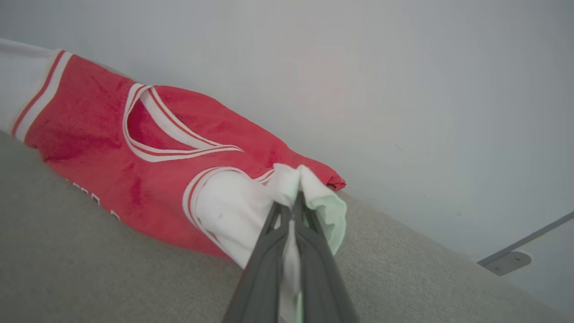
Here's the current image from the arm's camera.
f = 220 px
Query: Quick one: depth of point (x=537, y=191)? Use mm. Digits only.
Result: 311
Query: need distance the pale wall located at (x=403, y=89) to point (x=537, y=191)
Use mm. Digits only.
Result: 250
Query: I'd like the distance from the camera to point (x=195, y=285). Use mm. Digits only.
Result: 200
Query: Depth to point (x=360, y=123), please. Use mm. Digits only.
Result: 365
Query: Measure the straight-line distance from point (x=451, y=30) to point (x=360, y=123). Use mm. Digits only.
Result: 160
Query: Find out if the pale wall located at (x=403, y=89) is farther than 600 millimeters from the camera
Yes or no?
Result: No
